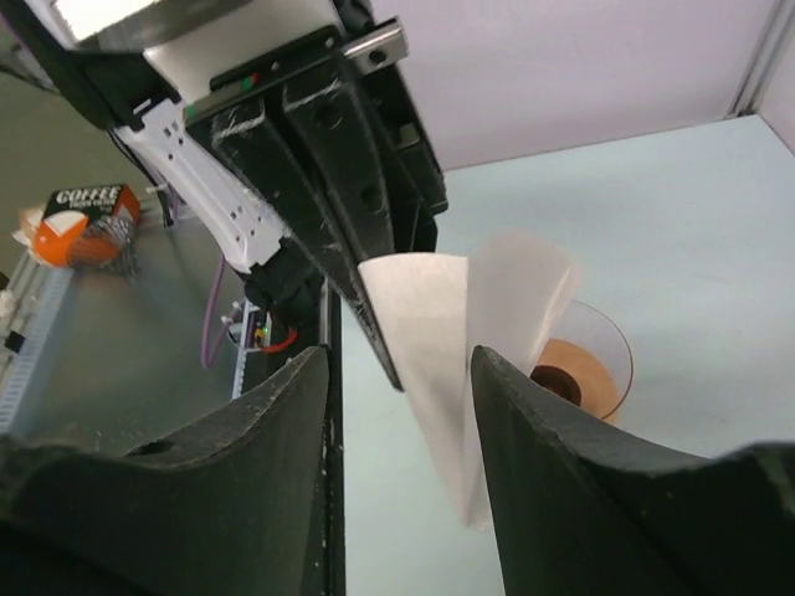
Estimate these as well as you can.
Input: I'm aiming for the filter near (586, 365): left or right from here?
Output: The filter near (586, 365) lies to the gripper's right.
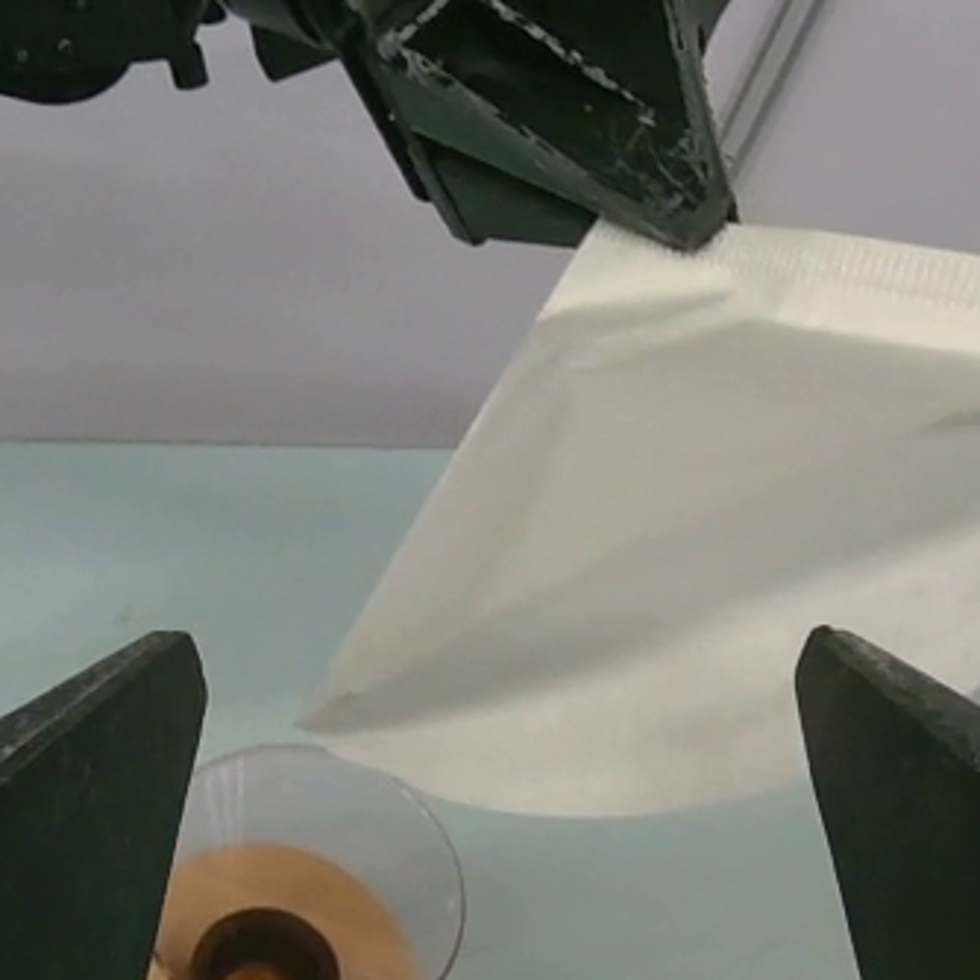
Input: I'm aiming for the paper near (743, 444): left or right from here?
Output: The paper near (743, 444) lies to the gripper's right.
